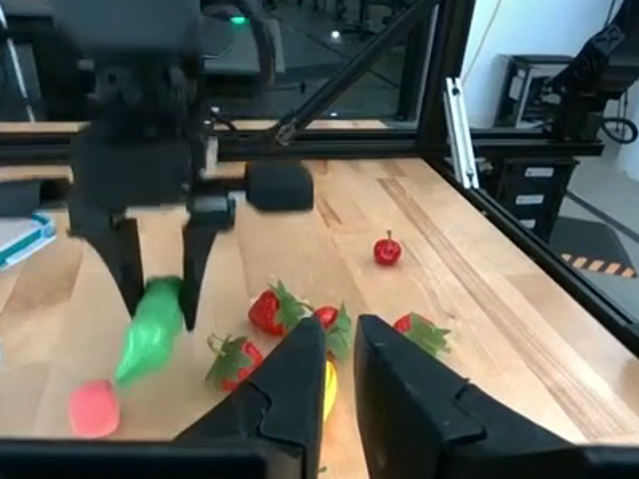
Question: Tell me which of the surface at (410, 383) and the surface at (295, 223) sits nearer to the lens.
a. the surface at (410, 383)
b. the surface at (295, 223)
Answer: a

Question: the surface at (610, 402) further from lens than the surface at (575, 305)
a. No
b. Yes
Answer: a

Question: does the surface at (346, 446) exceed 60 cm in distance from the camera
a. Yes
b. No
Answer: b

Question: How far is the surface at (29, 130) from where the picture was taken?
a. 40.4 cm
b. 13.5 cm
c. 23.4 cm
d. 70.0 cm
Answer: d

